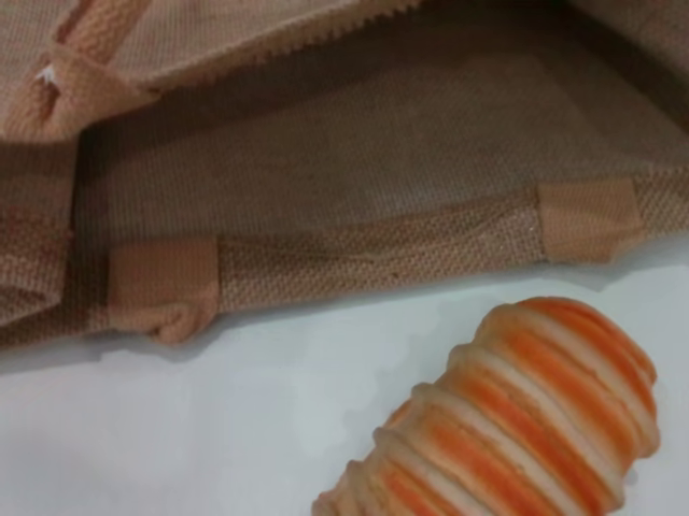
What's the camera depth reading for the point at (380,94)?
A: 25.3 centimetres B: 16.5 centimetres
A

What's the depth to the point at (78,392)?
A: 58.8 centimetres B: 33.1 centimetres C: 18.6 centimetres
C

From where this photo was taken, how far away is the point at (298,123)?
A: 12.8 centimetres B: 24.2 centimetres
B

